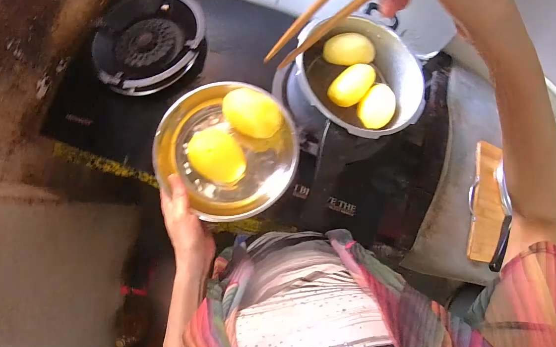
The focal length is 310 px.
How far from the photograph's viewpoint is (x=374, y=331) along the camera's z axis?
0.20m

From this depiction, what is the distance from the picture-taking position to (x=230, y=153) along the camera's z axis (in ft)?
1.24

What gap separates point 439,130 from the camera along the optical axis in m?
0.62

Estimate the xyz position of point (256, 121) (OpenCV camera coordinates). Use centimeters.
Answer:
(-2.8, -6.9, 39.7)

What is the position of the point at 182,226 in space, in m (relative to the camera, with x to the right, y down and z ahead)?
(-0.114, 0.061, 0.346)

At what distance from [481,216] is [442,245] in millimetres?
131

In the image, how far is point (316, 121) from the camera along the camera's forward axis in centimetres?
54.0

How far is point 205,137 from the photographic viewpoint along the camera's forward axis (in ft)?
1.22

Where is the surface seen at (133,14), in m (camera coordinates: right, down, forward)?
(-0.331, -0.379, 0.581)

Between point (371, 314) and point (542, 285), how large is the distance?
158 millimetres

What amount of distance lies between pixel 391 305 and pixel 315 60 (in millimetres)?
439

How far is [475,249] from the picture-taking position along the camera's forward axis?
1.852 ft

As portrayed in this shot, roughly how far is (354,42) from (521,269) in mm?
431

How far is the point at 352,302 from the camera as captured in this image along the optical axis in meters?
0.23

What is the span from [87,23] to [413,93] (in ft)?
2.38

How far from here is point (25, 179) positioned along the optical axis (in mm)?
543

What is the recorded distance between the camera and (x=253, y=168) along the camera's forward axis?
0.44 m
